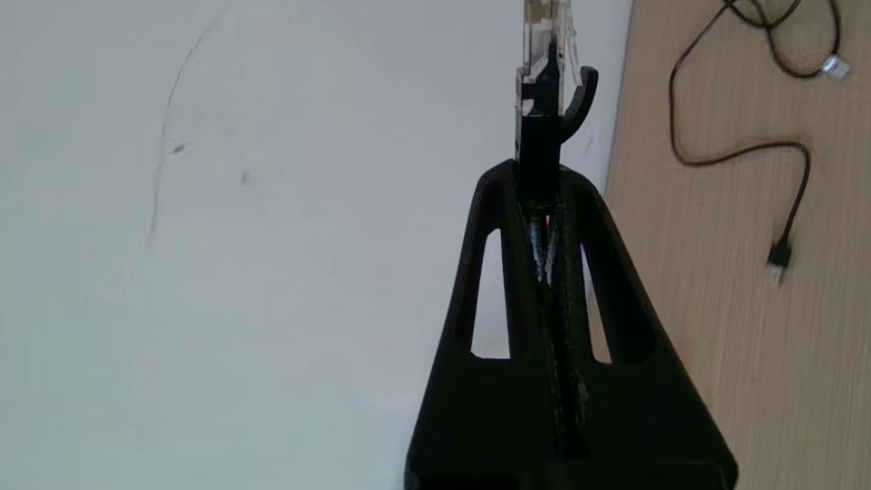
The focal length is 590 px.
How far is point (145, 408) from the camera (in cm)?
38.9
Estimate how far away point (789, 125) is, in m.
0.438
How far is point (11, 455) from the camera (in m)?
0.353
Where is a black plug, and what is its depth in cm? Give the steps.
Pixel: (782, 251)
Endpoints: (772, 277), (786, 235)
Size in pixels = √((786 - 772)² + (277 - 235)²) = 44 px
Real size ≈ 3.2 cm
Distance = focal length · real size / size in pixels = 590 · 3.2 / 44 = 42.9 cm
